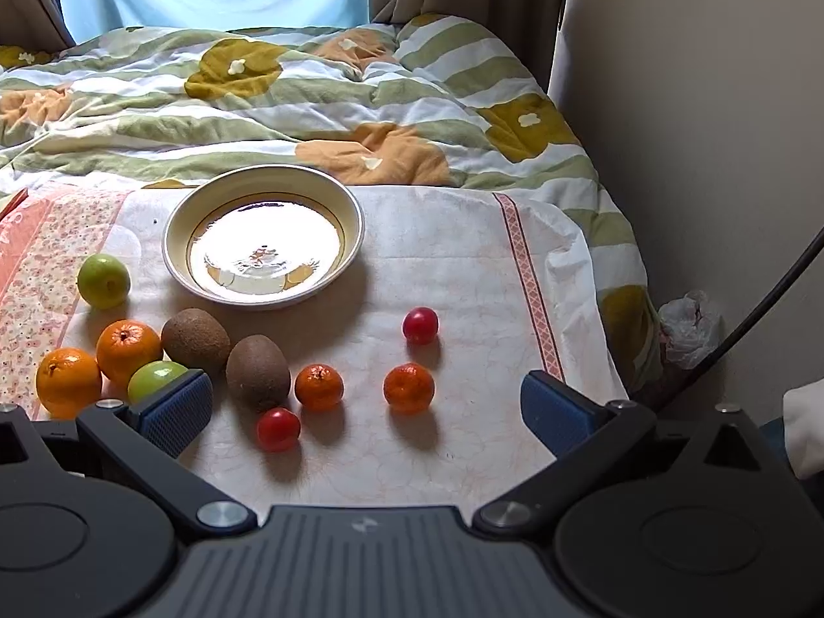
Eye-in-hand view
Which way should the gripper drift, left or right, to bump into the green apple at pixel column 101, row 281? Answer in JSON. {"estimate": "left"}
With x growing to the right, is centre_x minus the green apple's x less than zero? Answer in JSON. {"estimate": "no"}
